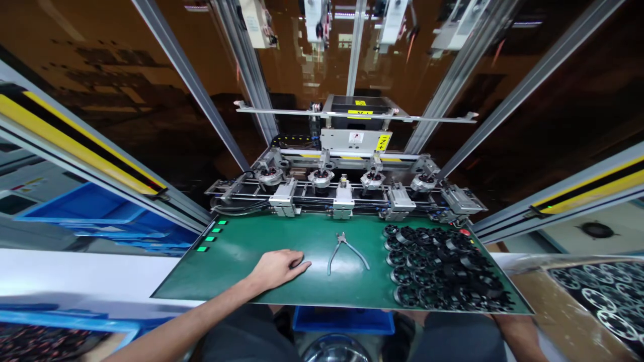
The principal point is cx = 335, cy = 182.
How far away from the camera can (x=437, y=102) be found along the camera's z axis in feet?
2.920

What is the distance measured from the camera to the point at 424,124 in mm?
1022

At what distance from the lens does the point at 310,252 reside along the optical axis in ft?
1.569

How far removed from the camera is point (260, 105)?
0.928 meters

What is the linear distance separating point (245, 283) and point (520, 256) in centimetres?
91.1

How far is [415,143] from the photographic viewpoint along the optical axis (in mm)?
1148

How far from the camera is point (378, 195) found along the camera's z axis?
0.651 m

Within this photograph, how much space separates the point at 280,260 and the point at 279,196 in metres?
0.223

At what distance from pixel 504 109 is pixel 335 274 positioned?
92.0cm

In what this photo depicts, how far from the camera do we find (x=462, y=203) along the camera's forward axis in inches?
18.70

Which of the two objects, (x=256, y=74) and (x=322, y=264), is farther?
(x=256, y=74)

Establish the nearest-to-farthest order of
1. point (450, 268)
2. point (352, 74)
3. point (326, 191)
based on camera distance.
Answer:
point (450, 268)
point (326, 191)
point (352, 74)

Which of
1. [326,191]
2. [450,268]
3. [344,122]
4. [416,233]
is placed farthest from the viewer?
[326,191]

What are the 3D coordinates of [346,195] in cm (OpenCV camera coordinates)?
(3.3, 5.3, 47.6)

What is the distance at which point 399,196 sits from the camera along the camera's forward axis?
486mm

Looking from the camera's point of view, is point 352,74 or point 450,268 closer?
point 450,268

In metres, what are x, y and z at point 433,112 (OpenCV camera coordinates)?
(0.579, -0.554, 0.929)

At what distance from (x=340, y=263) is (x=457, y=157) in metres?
0.815

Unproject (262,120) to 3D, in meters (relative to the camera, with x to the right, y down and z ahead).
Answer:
(-0.466, -0.526, 1.001)

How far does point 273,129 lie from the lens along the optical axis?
1.083 m

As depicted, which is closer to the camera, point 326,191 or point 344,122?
point 344,122

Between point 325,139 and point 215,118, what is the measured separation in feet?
1.513

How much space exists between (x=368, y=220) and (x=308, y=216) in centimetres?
22.5
